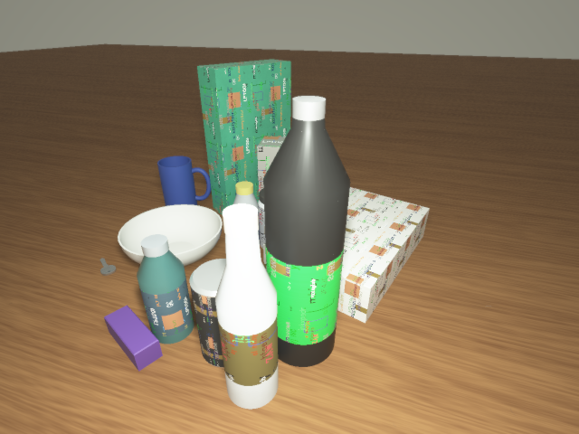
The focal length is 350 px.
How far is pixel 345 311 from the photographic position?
1.668 feet

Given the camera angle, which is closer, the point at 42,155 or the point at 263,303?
the point at 263,303

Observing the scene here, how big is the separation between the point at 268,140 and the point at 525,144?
39.97 inches

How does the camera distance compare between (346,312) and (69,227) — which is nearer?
(346,312)

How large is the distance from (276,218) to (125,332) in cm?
26.0

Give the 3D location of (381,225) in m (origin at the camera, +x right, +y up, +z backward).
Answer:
(0.158, -0.015, -0.603)

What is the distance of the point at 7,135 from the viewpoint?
1271 mm

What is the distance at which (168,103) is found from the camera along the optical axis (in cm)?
175.1

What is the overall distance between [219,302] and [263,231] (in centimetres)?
30.1

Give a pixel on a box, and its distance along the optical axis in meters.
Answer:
[242, 119], 0.681 meters

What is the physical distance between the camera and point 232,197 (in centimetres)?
73.6

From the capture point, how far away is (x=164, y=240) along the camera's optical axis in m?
0.417

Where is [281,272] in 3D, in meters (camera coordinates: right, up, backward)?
(-0.008, -0.059, -0.370)

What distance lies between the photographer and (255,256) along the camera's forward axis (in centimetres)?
31.0

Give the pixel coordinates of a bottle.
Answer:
[247, 313]

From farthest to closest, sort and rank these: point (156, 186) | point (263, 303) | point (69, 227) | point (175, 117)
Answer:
1. point (175, 117)
2. point (156, 186)
3. point (69, 227)
4. point (263, 303)

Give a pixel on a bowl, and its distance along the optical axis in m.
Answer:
(178,231), 0.682 m

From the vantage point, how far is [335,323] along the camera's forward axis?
16.93 inches

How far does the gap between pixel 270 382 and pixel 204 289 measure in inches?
4.84

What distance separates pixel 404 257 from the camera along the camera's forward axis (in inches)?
23.48
